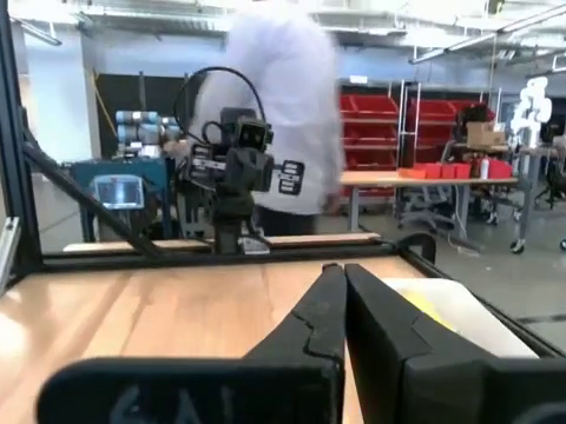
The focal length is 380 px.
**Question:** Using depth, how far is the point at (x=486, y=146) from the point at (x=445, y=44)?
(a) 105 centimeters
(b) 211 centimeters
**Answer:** b

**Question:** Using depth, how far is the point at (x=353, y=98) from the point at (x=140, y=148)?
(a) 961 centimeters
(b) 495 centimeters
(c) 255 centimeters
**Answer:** c

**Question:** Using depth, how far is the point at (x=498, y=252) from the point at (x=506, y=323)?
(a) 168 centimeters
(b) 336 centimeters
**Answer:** b

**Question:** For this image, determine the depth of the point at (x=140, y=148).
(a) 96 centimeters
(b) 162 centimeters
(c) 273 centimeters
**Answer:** c

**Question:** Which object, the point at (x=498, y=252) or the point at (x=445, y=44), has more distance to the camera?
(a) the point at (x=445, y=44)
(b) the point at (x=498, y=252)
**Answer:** a

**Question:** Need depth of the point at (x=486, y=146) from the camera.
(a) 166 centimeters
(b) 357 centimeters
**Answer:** b

